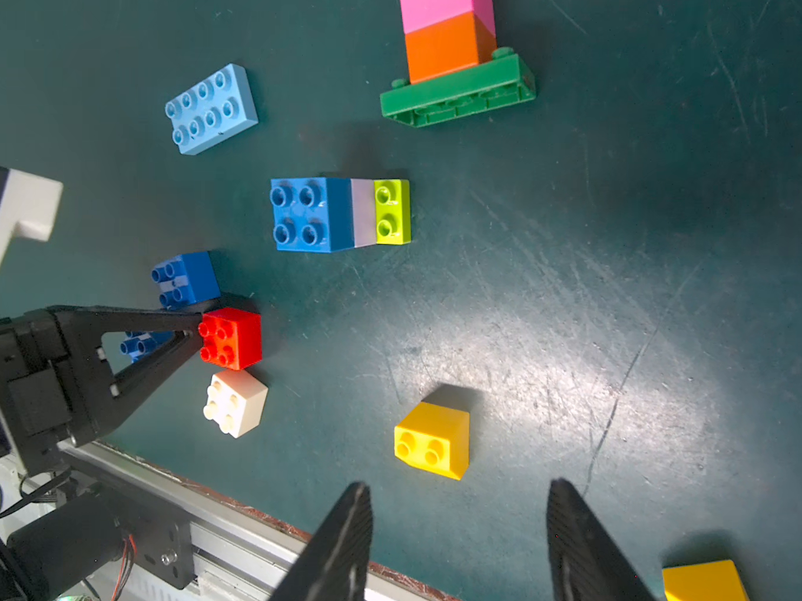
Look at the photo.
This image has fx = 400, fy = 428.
Does the blue brick at x=210, y=110 appear on the right-hand side relative to the gripper? Reply YES or NO. NO.
remaining gripper advance to the yellow brick at x=434, y=432? A rough figure will do. 9 centimetres.
How far forward until the jaws are level with the blue brick at x=210, y=110? A rough figure will do. 20 centimetres.
Hey, is the hand aimed at the yellow brick at x=434, y=432 to within about 4 centimetres? Reply YES or NO. NO.
